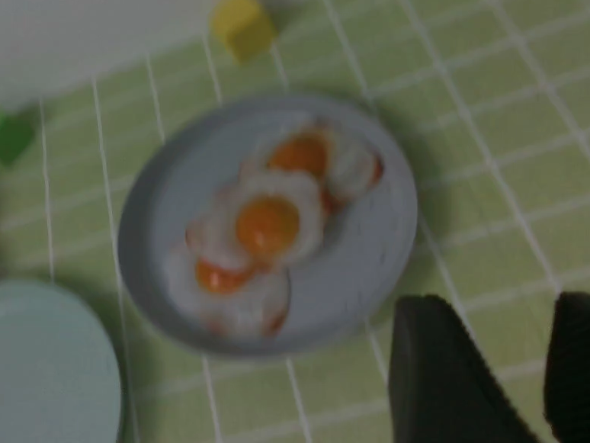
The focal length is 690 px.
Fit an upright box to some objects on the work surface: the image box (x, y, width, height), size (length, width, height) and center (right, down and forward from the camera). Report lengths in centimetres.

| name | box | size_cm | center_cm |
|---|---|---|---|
| gray plate | [118, 95, 299, 263] | [19.5, 19.0, 1.8] | [-2.3, -0.6, 45.8] |

